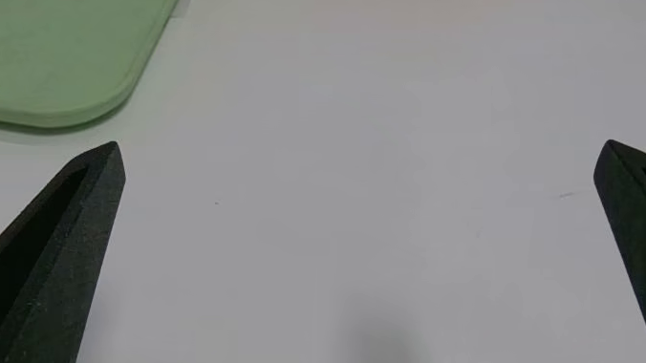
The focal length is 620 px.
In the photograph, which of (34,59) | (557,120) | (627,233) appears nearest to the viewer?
(627,233)

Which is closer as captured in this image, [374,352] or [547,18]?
[374,352]

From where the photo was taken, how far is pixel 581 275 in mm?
244

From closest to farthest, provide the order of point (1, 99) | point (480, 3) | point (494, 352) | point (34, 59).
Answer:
1. point (494, 352)
2. point (1, 99)
3. point (34, 59)
4. point (480, 3)

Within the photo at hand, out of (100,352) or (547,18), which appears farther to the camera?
(547,18)

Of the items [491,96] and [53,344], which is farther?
[491,96]

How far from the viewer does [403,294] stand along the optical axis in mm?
225

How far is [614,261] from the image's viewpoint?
0.830 feet

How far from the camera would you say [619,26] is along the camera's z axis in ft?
1.304

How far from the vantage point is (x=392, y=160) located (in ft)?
0.905

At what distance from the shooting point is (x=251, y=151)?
0.265 m

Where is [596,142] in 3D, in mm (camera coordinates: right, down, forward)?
(134, -19, 307)

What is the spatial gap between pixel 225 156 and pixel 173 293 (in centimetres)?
7.1

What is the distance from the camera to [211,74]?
29.9 centimetres

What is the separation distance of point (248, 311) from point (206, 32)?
0.171m

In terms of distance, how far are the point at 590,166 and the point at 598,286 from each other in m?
0.072

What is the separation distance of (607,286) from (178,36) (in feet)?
0.754

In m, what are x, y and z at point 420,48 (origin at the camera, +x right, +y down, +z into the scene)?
(0.054, -0.073, 0.344)

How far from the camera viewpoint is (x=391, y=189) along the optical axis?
26.2 centimetres

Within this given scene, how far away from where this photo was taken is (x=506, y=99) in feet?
1.056

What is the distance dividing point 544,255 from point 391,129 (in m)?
0.088

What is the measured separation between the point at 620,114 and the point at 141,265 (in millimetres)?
254

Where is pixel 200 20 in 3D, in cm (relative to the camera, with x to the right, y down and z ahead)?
(-6.6, -8.6, 33.2)
